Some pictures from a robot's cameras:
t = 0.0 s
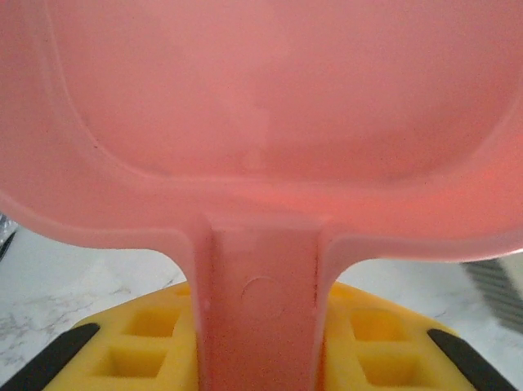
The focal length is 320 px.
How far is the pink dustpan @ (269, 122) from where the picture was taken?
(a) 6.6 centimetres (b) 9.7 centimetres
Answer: b
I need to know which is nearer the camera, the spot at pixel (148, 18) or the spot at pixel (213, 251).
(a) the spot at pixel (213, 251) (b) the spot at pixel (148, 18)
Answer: a
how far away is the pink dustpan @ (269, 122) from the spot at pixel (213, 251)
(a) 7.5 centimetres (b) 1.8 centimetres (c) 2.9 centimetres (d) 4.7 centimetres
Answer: d
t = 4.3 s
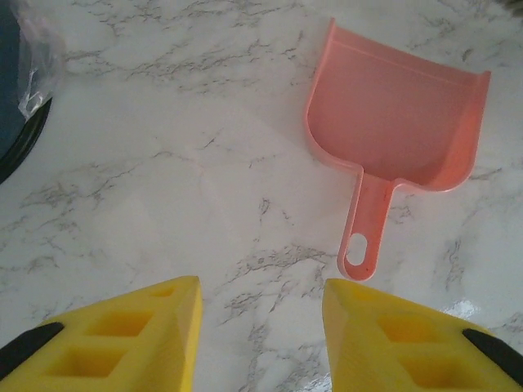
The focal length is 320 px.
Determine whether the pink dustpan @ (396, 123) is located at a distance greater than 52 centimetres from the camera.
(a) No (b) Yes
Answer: a
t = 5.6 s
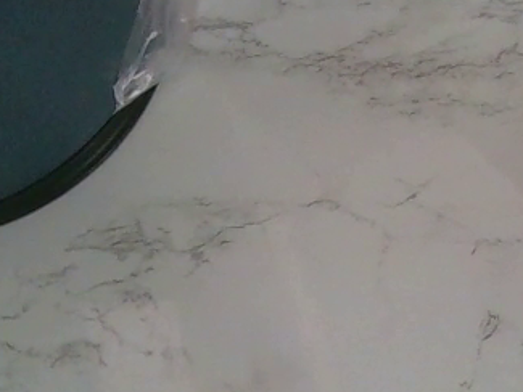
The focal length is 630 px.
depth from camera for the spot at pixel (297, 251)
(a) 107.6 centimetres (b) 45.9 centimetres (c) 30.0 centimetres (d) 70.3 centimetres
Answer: c
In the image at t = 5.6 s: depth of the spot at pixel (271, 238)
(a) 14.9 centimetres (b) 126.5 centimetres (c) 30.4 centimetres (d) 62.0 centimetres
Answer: c
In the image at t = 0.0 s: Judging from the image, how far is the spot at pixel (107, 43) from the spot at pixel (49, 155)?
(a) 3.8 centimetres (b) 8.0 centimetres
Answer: a
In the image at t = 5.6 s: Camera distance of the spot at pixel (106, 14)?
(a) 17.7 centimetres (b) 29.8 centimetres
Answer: b
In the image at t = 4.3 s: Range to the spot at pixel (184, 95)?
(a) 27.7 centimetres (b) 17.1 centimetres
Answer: a
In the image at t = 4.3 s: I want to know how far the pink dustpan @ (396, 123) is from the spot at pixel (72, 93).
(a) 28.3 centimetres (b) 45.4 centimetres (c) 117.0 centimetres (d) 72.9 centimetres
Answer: a
